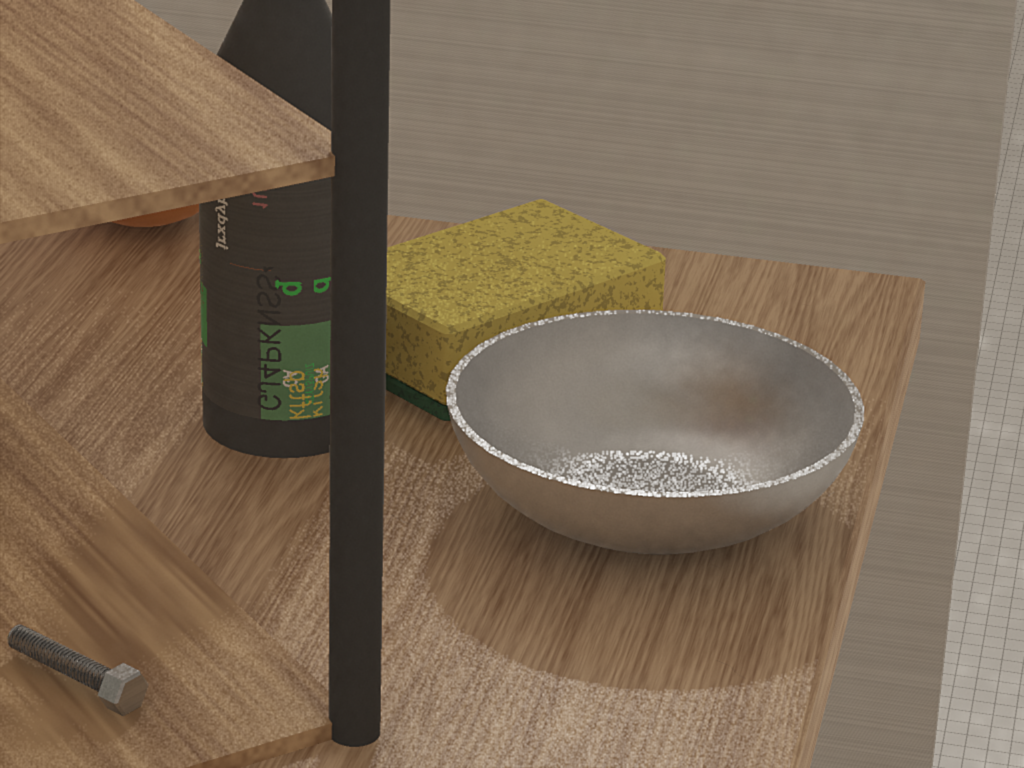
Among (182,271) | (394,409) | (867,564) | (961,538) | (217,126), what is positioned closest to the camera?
(217,126)

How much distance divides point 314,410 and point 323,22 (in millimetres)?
137

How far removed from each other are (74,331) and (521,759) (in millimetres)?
332

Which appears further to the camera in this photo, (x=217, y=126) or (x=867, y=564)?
(x=867, y=564)

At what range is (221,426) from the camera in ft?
3.474

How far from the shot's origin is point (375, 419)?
846 millimetres

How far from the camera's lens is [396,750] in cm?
89.0

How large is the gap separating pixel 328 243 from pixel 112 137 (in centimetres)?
21.1

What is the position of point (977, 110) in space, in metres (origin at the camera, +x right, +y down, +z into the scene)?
(0.234, -0.137, 1.511)

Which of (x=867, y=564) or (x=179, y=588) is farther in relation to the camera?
(x=867, y=564)

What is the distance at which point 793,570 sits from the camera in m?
0.994

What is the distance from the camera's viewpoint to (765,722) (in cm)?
91.0

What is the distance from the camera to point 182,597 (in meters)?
0.955

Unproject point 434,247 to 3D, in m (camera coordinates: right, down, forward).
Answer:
(-0.029, -0.051, 1.131)

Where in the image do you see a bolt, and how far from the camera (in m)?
(109, 683), 0.888 m

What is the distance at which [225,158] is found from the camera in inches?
31.81

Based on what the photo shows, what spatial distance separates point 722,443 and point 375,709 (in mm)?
217

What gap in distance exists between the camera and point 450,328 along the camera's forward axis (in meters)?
1.069
